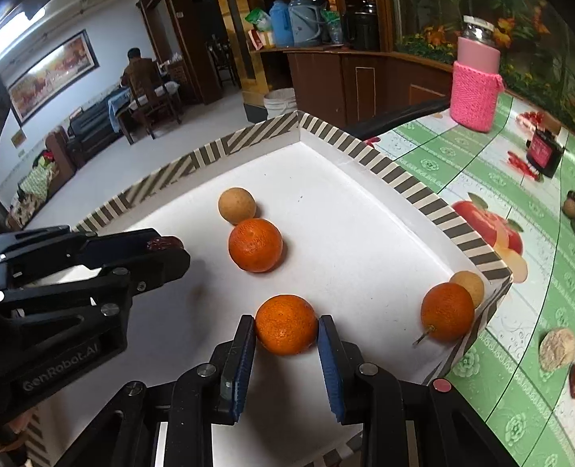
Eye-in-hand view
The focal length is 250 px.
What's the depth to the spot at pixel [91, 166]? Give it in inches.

It's about 108.9 inches away.

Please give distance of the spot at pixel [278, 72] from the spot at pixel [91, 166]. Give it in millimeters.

Looks like 3092 millimeters.

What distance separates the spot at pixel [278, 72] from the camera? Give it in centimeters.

The spot at pixel [278, 72] sits about 166.8 centimeters away.

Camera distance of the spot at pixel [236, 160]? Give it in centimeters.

Close to 21.9 centimeters.

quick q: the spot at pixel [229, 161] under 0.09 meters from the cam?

no

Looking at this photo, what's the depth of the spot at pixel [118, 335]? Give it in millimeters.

Estimated at 64 millimeters.

